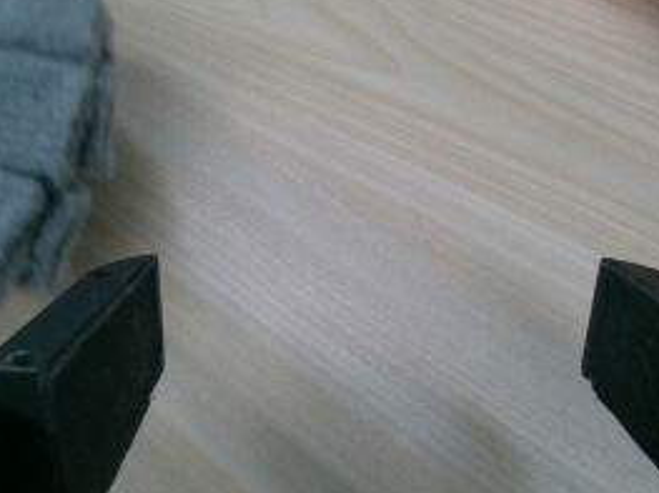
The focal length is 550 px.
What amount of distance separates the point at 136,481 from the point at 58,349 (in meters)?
0.066

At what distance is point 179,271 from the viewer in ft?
0.474

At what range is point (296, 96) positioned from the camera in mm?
179

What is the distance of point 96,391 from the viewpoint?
0.234ft

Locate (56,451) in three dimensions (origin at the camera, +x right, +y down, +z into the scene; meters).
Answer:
(-0.032, 0.024, 0.063)

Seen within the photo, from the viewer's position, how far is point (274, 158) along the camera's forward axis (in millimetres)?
165

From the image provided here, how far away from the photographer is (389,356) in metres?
0.134

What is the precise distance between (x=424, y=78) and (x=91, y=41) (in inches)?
4.13

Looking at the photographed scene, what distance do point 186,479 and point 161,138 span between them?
0.100m

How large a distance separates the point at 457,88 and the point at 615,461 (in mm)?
120

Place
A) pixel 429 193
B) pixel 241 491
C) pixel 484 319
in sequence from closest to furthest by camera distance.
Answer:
pixel 241 491, pixel 484 319, pixel 429 193

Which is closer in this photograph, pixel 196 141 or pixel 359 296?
pixel 359 296

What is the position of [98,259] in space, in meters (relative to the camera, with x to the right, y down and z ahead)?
(-0.062, 0.003, 0.146)

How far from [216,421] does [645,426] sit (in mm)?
86

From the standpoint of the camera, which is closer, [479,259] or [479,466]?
[479,466]

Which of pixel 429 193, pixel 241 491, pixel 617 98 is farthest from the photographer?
pixel 617 98

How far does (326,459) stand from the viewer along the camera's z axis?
121 mm

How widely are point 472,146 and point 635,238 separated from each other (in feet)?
0.174

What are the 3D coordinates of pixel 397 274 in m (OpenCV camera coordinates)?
(0.018, 0.007, 0.146)

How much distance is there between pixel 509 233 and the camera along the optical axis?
0.153 m

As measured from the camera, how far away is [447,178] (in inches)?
6.42

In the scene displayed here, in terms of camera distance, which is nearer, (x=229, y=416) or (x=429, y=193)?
(x=229, y=416)

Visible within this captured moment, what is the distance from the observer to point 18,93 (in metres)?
0.124
